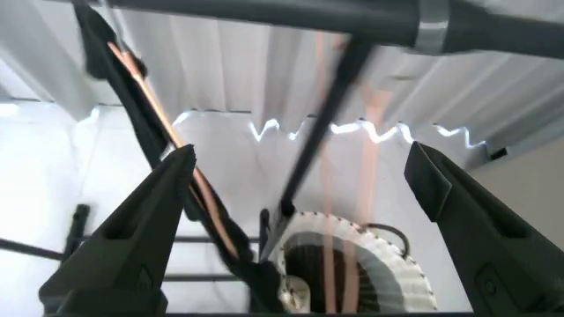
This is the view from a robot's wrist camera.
1. Which is closer to where the photo was taken from, the point at [381, 254] or the point at [521, 141]?
[A] the point at [521, 141]
[B] the point at [381, 254]
B
2. Checking: how far is the point at [281, 112] from my camera right now?
[A] 4.2 ft
[B] 9.0 ft
[C] 2.0 ft
[D] 0.9 ft
A
3. So how far away from us is the point at [360, 213] in this picture?
[A] 7.2 ft
[B] 4.2 ft
B
4. The point at [100, 140] is how far from the camera?
[A] 2.9 ft
[B] 2.0 ft
[C] 4.1 ft
[D] 5.9 ft
C
5. Estimate the distance from the camera to the point at [55, 129].
[A] 2.1 ft
[B] 15.2 ft
[C] 4.1 ft
[D] 7.9 ft
C
